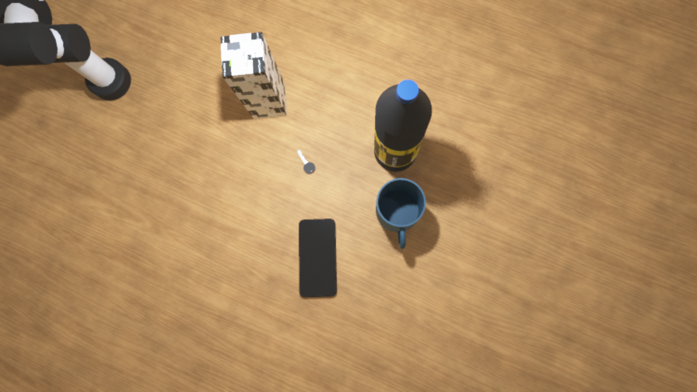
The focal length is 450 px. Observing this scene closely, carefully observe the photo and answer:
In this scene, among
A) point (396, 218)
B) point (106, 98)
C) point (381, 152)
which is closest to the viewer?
point (381, 152)

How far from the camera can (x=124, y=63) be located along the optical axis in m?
0.993

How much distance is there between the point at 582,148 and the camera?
0.912m

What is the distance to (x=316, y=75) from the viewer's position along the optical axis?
3.171 ft

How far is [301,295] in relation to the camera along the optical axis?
0.879 m

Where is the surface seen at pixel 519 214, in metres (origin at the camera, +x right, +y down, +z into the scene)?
(0.339, 0.036, 0.895)

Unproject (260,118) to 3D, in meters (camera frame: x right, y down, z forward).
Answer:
(-0.187, -0.164, 0.955)

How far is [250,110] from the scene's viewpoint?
35.58 inches

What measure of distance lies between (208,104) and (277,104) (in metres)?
0.178

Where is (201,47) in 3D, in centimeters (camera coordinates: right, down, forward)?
(-32.4, -32.8, 99.1)

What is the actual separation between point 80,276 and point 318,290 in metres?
0.487

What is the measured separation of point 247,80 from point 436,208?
435mm

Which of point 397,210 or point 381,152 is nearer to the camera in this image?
point 381,152

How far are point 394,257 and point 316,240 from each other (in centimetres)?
15.8

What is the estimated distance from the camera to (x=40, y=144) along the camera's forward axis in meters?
0.969

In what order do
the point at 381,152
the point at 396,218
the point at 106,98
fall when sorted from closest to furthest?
the point at 381,152, the point at 396,218, the point at 106,98

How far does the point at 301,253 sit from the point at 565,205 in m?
0.532

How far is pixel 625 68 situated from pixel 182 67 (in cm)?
94.0

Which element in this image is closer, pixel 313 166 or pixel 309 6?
pixel 313 166

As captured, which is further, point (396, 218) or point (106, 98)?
point (106, 98)

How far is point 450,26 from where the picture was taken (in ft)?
3.187

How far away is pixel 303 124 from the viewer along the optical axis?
0.949 m

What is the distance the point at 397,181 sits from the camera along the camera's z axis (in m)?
0.828
